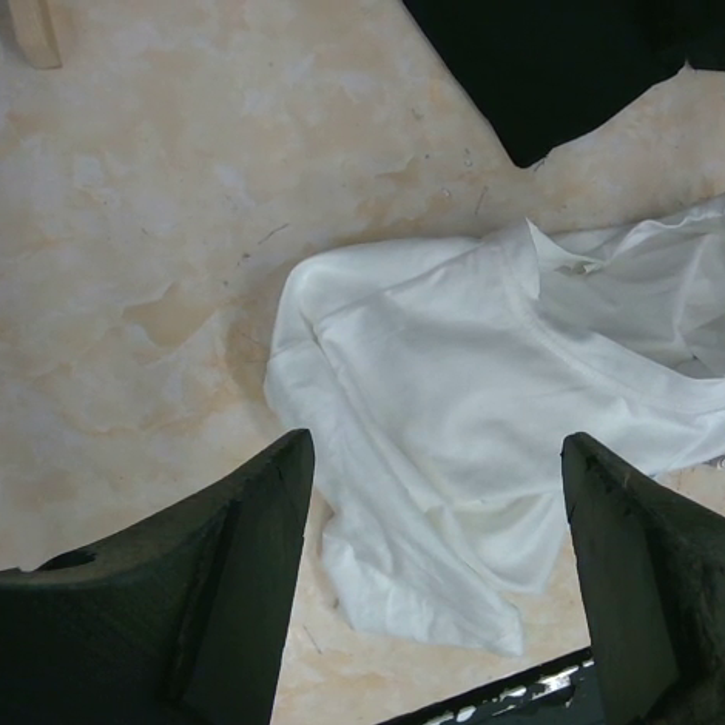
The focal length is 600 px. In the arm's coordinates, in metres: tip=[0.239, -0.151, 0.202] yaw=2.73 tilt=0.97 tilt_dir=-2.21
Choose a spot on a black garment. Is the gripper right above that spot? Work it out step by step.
Black garment: pixel (548, 68)
Spot straight below the gripper: (353, 429)
Error right in the image ≈ 0.122 m
Error up in the image ≈ 0.213 m
Image right, in the arm's axes = (cos(yaw), sin(yaw)) = (cos(2.73), sin(2.73)) = (-0.916, 0.400)
Image up, in the arm's axes = (-sin(yaw), cos(yaw)) = (-0.400, -0.916)
Move = error right · image right + error up · image up = 0.122 · (-0.916, 0.400) + 0.213 · (-0.400, -0.916) = (-0.197, -0.146) m
Target = tip + move = (0.239, -0.151) + (-0.197, -0.146) = (0.042, -0.297) m
Distance to move = √((-0.197)² + (-0.146)²) = 0.245 m
Lined up (within 0.02 m)? 0.245 ≥ 0.02, so no
